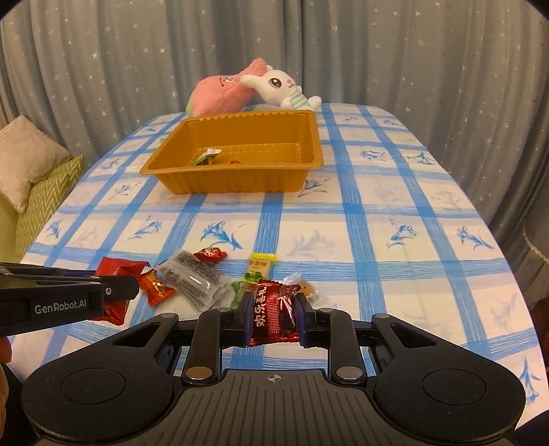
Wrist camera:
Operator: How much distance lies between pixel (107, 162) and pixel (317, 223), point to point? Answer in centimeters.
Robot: 54.1 cm
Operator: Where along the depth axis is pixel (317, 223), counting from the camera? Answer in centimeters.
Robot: 32.7 cm
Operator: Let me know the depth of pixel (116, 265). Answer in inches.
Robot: 6.8 in
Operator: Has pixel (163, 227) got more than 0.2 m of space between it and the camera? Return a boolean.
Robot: true
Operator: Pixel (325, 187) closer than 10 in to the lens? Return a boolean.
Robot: false
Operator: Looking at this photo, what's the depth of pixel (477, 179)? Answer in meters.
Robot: 0.857 m
